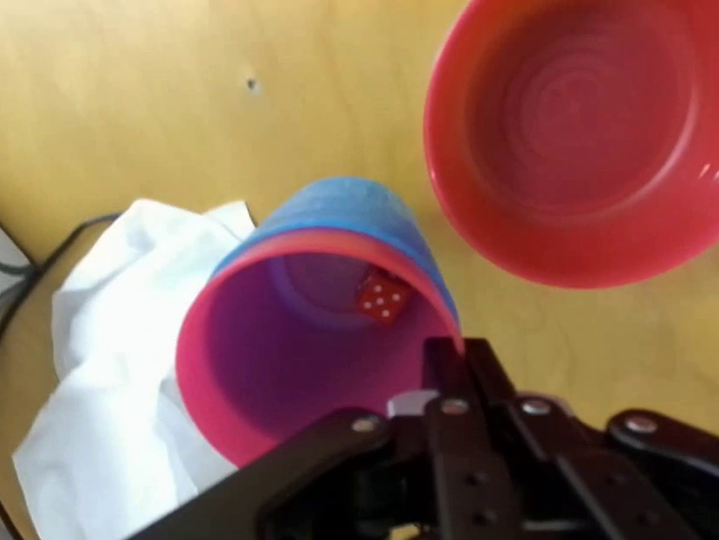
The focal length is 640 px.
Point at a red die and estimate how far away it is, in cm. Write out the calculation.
Pixel: (385, 293)
Opposite edges: (361, 284), (403, 308)
Size in pixels = sqrt((403 - 361)^2 + (308 - 284)^2) = 48 px
True size: about 1.9 cm
Distance from the camera = focal length * true size / size in pixels = 640 * 1.9 / 48 = 25.3 cm
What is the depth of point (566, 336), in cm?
30.0
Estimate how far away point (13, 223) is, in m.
0.306
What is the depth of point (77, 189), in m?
0.297
